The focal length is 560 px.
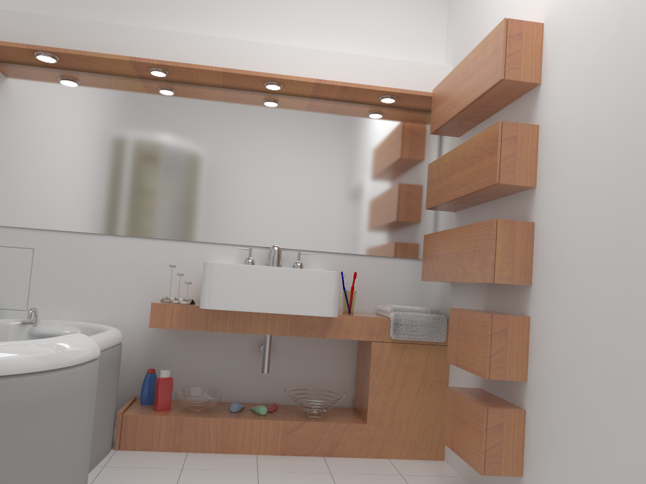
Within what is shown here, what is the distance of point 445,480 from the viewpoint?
8.44ft

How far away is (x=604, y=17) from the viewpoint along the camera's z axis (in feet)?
5.94

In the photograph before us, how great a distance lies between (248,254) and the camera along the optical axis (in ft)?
10.4

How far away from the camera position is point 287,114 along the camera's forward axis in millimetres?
3223

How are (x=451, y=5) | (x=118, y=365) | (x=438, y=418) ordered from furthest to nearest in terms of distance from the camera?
1. (x=451, y=5)
2. (x=438, y=418)
3. (x=118, y=365)

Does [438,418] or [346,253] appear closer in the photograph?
[438,418]

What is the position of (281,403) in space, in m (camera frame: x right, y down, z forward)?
(-0.23, 0.91, 3.13)

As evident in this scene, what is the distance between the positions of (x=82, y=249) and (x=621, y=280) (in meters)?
2.59

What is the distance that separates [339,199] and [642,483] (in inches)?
82.9

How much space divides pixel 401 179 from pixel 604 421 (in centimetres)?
191

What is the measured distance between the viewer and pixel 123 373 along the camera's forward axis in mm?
3026

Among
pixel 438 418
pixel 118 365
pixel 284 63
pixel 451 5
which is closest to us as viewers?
pixel 118 365

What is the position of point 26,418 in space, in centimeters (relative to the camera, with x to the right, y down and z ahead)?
(-76, 46, 144)

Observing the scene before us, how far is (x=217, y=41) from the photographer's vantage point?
3065 millimetres

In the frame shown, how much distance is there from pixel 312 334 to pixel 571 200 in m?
1.41

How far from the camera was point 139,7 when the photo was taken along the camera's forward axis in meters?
3.16

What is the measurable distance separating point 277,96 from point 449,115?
103 centimetres

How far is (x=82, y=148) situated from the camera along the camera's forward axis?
3.06m

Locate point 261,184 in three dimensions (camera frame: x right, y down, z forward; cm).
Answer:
(-35, -32, 318)

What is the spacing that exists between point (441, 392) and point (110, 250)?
1923mm

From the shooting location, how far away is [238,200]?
3156 millimetres

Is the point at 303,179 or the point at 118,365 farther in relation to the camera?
the point at 303,179

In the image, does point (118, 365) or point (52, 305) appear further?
point (52, 305)
